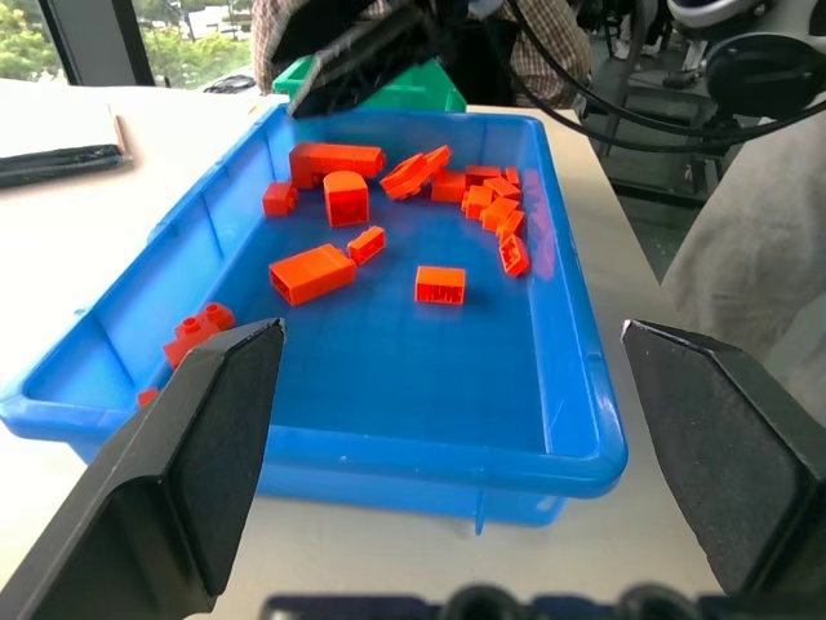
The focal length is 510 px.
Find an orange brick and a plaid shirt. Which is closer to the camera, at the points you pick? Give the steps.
Orange brick: at (319, 270), depth ≈ 31.9 cm
Plaid shirt: at (572, 41), depth ≈ 89.9 cm
Compare the depths: 31.9 < 89.9
Answer: orange brick
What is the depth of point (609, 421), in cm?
18.4
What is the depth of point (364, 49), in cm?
23.6
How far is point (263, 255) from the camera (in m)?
0.359
